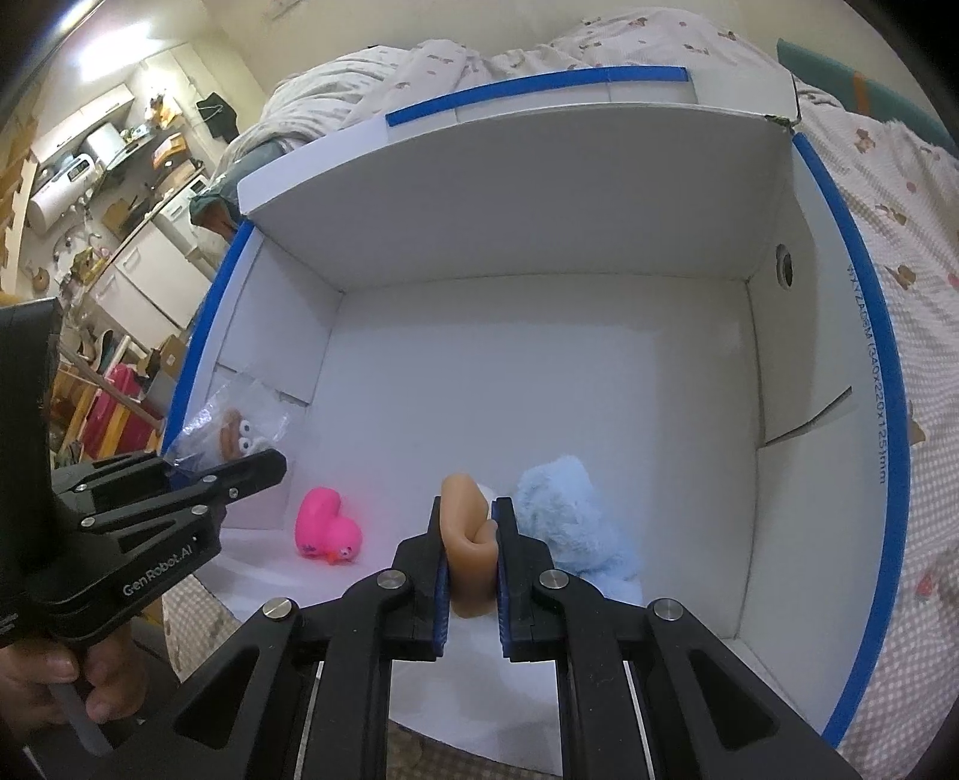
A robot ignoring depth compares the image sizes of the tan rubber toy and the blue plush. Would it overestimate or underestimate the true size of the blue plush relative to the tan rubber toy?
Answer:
Underestimate.
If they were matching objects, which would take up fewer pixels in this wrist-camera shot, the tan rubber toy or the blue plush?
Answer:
The blue plush.
